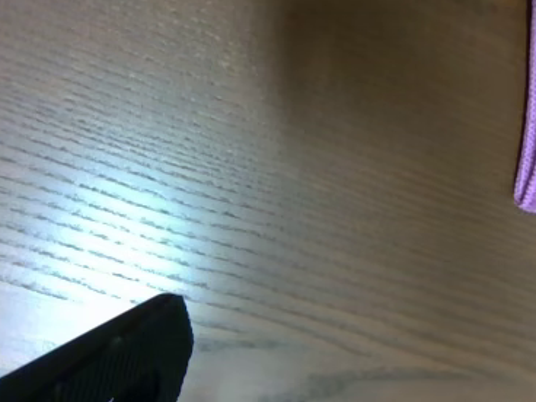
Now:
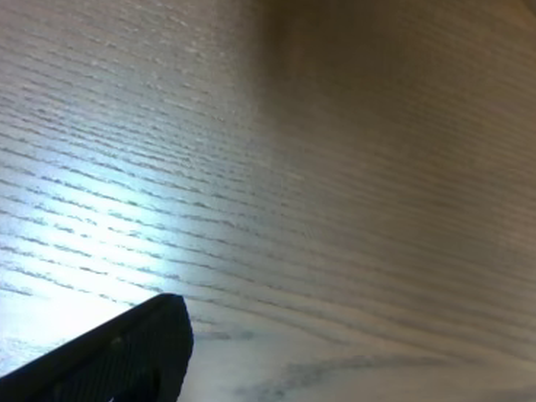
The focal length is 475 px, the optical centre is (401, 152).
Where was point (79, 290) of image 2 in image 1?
[111, 296]
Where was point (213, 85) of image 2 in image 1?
[244, 97]
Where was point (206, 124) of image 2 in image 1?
[236, 136]
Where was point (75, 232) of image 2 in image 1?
[109, 238]
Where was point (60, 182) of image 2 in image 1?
[96, 190]
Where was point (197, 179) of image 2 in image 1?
[226, 189]
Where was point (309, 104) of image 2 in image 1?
[336, 117]
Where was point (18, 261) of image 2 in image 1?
[54, 266]
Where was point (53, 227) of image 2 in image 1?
[88, 234]
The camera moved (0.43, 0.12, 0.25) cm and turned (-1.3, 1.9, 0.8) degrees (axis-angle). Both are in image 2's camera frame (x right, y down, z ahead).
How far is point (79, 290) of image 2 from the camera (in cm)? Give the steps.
In image 1: (111, 296)
Lens distortion: small
Without the rotation = (111, 296) rotated by (1.3, -1.9, -0.8) degrees = (93, 291)
Shift in x = 93 - 79 = 14 px
Pixels from centre = 93 - 401 = -308 px
Depth = (focal length * move right - pixels from centre * move ahead) / shift = (475 * 0.43 - (-308) * 0.25) / 14 = (204.25 - (-77)) / 14 = 281.25 / 14 = 20.1 cm
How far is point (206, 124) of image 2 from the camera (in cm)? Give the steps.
In image 1: (236, 136)
Lens distortion: small
Without the rotation = (236, 136) rotated by (1.3, -1.9, -0.8) degrees = (218, 127)
Shift in x = 218 - 206 = 12 px
Pixels from centre = 218 - 401 = -183 px
Depth = (focal length * move right - pixels from centre * move ahead) / shift = (475 * 0.43 - (-183) * 0.25) / 12 = (204.25 - (-45.75)) / 12 = 250 / 12 = 20.8 cm
